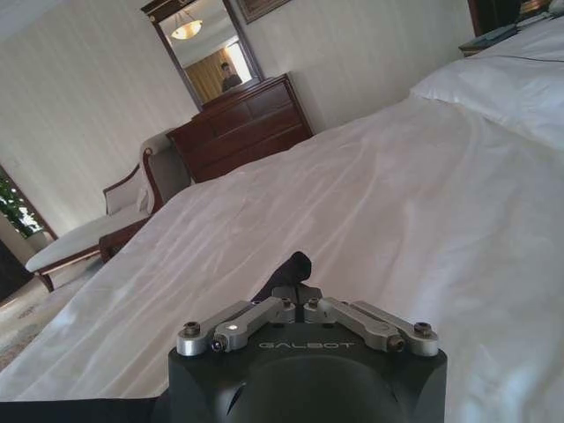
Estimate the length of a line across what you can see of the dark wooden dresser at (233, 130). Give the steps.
Physical size: about 113.3 cm
Endpoints: (179, 152), (299, 105)
Size in the image = sqrt((299 - 179)^2 + (152 - 105)^2) = 129 px
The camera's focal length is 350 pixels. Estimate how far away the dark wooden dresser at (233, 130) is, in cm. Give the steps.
Depth = focal length * physical size / size in the image = 350 * 113.3 / 129 = 307.4 cm
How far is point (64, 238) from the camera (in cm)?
370.6
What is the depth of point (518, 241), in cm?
40.9
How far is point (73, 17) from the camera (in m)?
3.123
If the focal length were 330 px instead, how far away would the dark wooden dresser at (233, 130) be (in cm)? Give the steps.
Depth = focal length * physical size / size in the image = 330 * 113.3 / 129 = 289.8 cm
